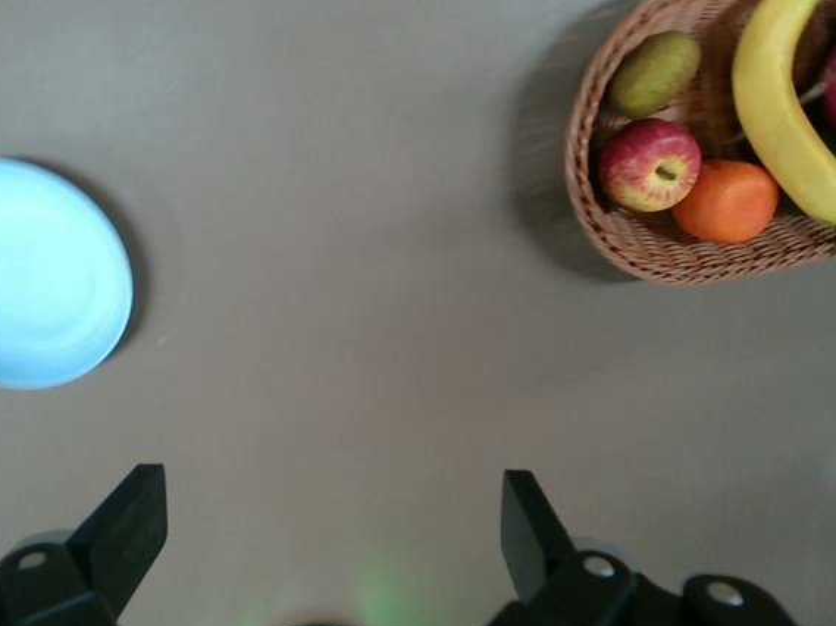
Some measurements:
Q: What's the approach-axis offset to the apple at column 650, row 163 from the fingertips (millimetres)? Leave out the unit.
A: 276
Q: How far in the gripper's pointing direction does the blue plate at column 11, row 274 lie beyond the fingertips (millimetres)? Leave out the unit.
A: 330
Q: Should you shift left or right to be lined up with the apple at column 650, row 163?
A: right
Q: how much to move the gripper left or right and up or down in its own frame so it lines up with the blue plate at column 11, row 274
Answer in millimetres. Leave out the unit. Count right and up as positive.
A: (-302, 45)
